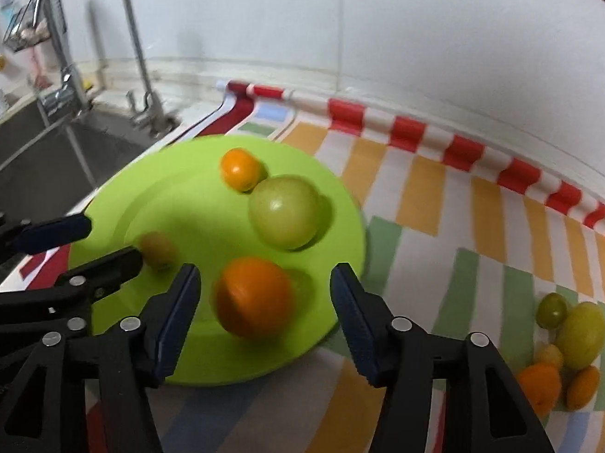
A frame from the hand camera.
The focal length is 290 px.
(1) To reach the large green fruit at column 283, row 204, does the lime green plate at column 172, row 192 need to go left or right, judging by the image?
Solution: right
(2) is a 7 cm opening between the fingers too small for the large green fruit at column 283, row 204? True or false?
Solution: false
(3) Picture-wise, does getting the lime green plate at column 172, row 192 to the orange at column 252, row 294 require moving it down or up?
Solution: down
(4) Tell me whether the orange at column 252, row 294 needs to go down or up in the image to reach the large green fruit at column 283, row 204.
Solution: up
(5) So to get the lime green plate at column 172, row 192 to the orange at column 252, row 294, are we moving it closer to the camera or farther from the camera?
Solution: closer
